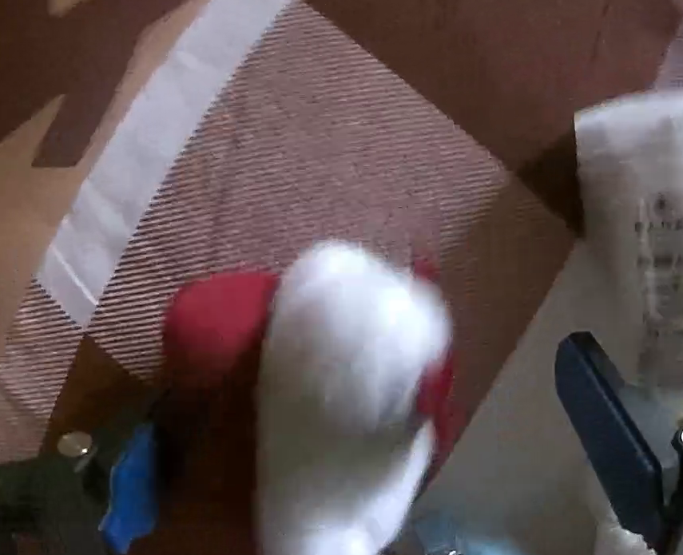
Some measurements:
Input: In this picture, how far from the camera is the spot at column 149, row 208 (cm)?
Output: It's roughly 12.0 cm from the lens.
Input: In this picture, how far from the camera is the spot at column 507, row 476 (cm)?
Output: It's roughly 13.4 cm from the lens.
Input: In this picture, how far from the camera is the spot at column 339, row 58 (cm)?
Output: It's roughly 11.9 cm from the lens.
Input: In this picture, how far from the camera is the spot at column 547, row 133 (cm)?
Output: It's roughly 12.4 cm from the lens.
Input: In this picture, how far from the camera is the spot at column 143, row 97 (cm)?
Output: It's roughly 11.7 cm from the lens.
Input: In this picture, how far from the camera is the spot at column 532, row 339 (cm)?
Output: It's roughly 13.0 cm from the lens.
